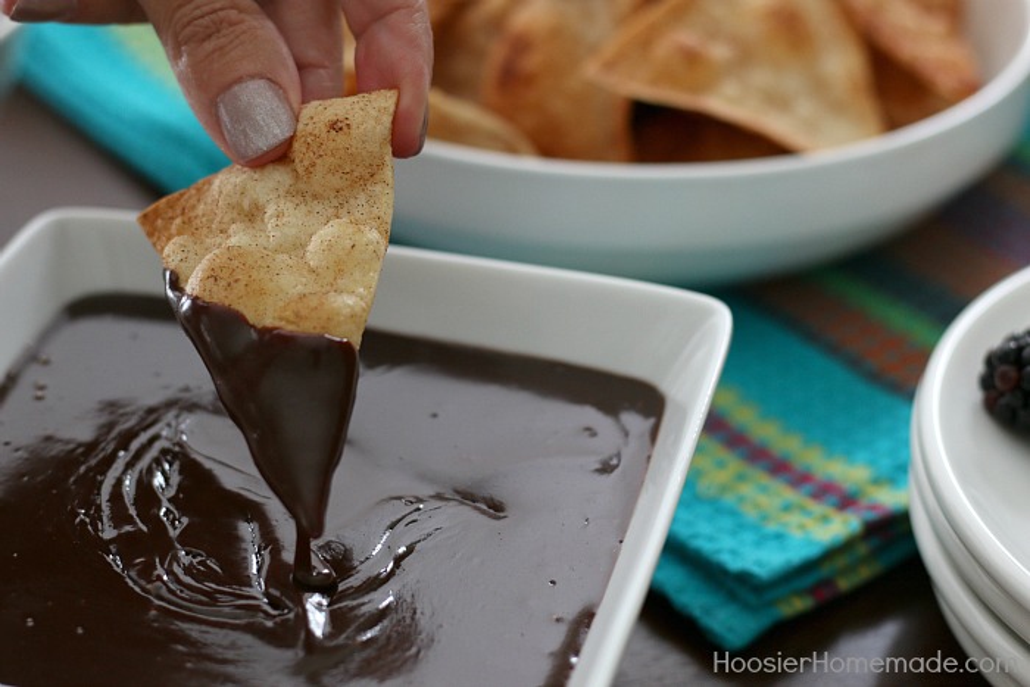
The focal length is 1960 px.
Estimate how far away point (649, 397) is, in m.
0.34
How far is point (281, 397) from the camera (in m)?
0.28
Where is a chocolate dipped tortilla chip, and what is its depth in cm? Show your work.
Position in the image: (289, 294)
Opposite edges: (297, 581), (306, 105)
Size in pixels = √((306 - 297)² + (581 - 105)²) = 476 px
True size ≈ 7.2 cm
Depth = focal length × true size / size in pixels = 1960 × 7.2 / 476 = 29.6 cm
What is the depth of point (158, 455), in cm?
32.4
